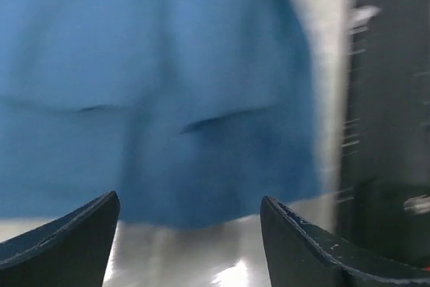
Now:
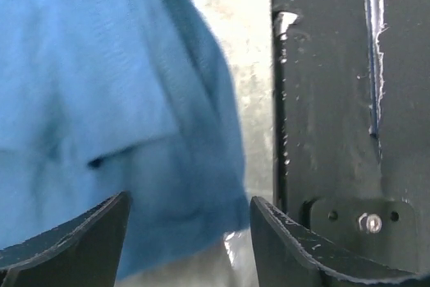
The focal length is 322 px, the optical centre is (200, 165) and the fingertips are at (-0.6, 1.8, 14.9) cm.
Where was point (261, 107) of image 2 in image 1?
[333, 92]
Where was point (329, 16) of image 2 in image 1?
[404, 13]
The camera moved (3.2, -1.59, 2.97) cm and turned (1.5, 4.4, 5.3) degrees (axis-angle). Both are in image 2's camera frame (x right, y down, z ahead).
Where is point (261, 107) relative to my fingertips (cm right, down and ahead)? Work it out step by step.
Same point in image 1: (333, 92)
Lens distortion: small
Without the rotation = (333, 92) rotated by (-1.5, -4.4, -5.3) degrees = (298, 92)
Disparity in x = 298 - 261 = 37 px
Pixels from centre = 298 - 200 = 98 px
Depth = (focal length * move right - pixels from centre * move ahead) / disparity = (322 * 3.2 - 98 * 2.97) / 37 = (1030.4 - 291.06) / 37 = 739.34 / 37 = 20.0 cm
Right of the camera = (x - centre x) * depth / focal length = (261 - 200) * 20.0 / 322 = 3.8 cm
Down from the camera = (y - centre y) * depth / focal length = (107 - 165) * 20.0 / 322 = -3.6 cm
Offset = (right, down, depth) - fingertips = (3.8, -3.6, 20.0) - (-0.6, 1.8, 14.9) = (4.4, -5.4, 5.1) cm
Between the fingers? no
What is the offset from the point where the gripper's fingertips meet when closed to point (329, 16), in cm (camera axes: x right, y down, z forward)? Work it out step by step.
Same point in image 1: (404, 13)
Lens distortion: small
Without the rotation = (404, 13) rotated by (-1.5, -4.4, -5.3) degrees = (355, 13)
Disparity in x = 355 - 329 = 26 px
Pixels from centre = 355 - 200 = 155 px
Depth = (focal length * move right - pixels from centre * move ahead) / disparity = (322 * 3.2 - 155 * 2.97) / 26 = (1030.4 - 460.35) / 26 = 570.05 / 26 = 21.9 cm
Right of the camera: about 8.9 cm
Down from the camera: about -10.3 cm
Offset = (right, down, depth) - fingertips = (8.9, -10.3, 21.9) - (-0.6, 1.8, 14.9) = (9.5, -12.1, 7.0) cm
Between the fingers? no
